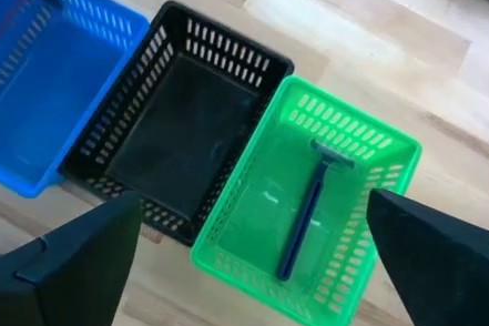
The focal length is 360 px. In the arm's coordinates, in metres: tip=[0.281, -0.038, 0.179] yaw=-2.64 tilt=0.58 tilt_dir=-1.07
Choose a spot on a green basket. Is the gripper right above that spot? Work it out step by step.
Green basket: at (238, 246)
Spot straight below the gripper: (242, 223)
Gap right in the picture ≈ -0.003 m
Gap up in the picture ≈ -0.019 m
Picture right, in the arm's axes = (cos(yaw), sin(yaw)) = (cos(-2.64), sin(-2.64)) = (-0.877, -0.481)
Picture up, in the arm's axes = (-sin(yaw), cos(yaw)) = (0.481, -0.877)
Move = gap right × picture right + gap up × picture up = -0.003 × (-0.877, -0.481) + (-0.019) × (0.481, -0.877) = (-0.007, 0.018) m
Goal = tip + move = (0.281, -0.038) + (-0.007, 0.018) = (0.274, -0.020) m
Distance to move = √((-0.007)² + 0.018²) = 0.019 m
Lined up (within 0.02 m)? 0.019 < 0.02, so yes
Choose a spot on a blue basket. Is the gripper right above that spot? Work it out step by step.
Blue basket: at (2, 105)
Spot straight below the gripper: (242, 223)
Gap right in the picture ≈ -0.204 m
Gap up in the picture ≈ 0.097 m
Picture right, in the arm's axes = (cos(yaw), sin(yaw)) = (cos(-2.64), sin(-2.64)) = (-0.877, -0.481)
Picture up, in the arm's axes = (-sin(yaw), cos(yaw)) = (0.481, -0.877)
Move = gap right × picture right + gap up × picture up = -0.204 × (-0.877, -0.481) + 0.097 × (0.481, -0.877) = (0.226, 0.013) m
Goal = tip + move = (0.281, -0.038) + (0.226, 0.013) = (0.507, -0.025) m
Distance to move = √(0.226² + 0.013²) = 0.226 m
Lined up (within 0.02 m)? 0.226 ≥ 0.02, so no
